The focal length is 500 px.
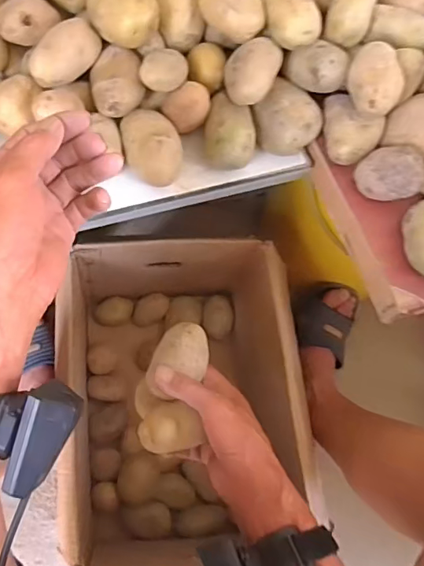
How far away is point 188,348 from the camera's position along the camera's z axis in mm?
499

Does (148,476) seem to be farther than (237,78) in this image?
Yes

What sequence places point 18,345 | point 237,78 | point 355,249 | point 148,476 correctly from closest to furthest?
point 18,345 < point 237,78 < point 355,249 < point 148,476

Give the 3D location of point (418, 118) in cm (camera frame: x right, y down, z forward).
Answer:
(20.5, -17.3, 56.4)

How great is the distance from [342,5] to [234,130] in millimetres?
165

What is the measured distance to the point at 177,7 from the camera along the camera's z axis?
516 mm

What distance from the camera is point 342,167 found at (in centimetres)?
57.1

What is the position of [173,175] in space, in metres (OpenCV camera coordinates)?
(-0.046, -0.116, 0.529)

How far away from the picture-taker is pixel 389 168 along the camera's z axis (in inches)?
20.91

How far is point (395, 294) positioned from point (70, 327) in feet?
1.235

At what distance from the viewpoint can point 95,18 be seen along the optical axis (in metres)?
0.493

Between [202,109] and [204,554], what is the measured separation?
1.389 feet

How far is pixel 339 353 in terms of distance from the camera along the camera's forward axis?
0.889 m

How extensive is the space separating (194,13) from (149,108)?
0.106 m

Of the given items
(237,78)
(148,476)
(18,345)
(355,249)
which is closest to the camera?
(18,345)

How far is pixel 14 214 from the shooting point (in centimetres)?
27.5

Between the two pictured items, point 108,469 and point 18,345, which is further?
point 108,469

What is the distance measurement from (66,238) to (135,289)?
0.485 meters

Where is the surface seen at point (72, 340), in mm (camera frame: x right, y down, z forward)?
(-188, 74, 631)

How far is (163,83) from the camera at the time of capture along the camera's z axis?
0.506 m

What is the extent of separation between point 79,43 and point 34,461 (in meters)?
0.402

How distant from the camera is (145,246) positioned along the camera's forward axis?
744 mm

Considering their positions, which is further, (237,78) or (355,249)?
(355,249)
